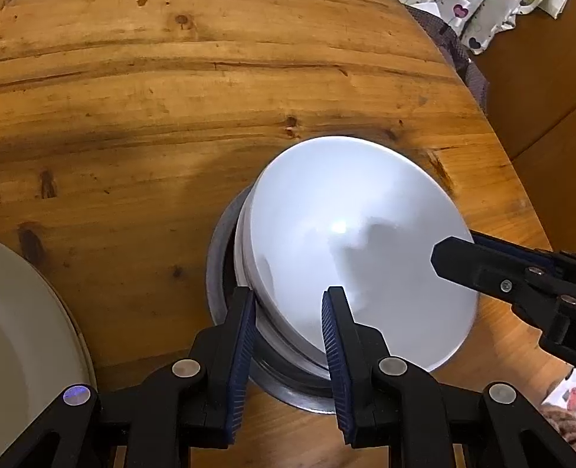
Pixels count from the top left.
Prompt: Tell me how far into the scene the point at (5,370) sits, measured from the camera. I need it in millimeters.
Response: The depth is 116 millimeters.

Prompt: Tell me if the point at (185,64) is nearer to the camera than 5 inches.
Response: no

